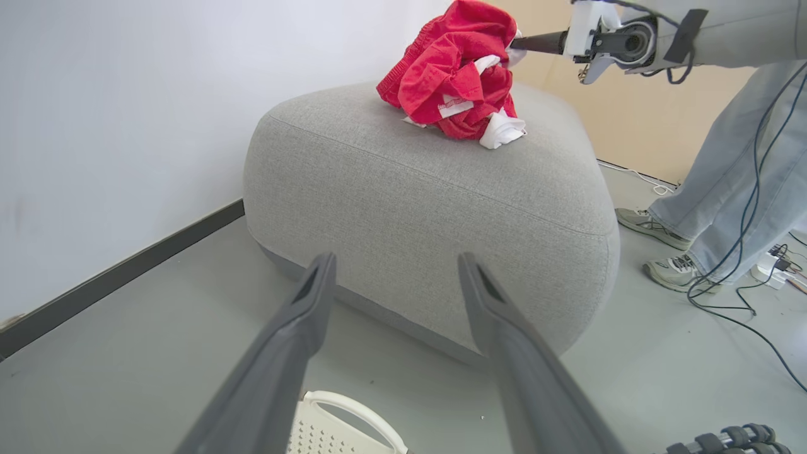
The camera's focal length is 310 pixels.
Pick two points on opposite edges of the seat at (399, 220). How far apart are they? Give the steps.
True size ≈ 51.3 cm
Edges: (246, 217), (616, 225)
Apparent size = √((616 - 246)² + (225 - 217)²) = 370 px
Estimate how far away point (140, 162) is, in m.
0.475
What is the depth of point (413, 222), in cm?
37.1
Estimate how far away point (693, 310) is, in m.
0.779
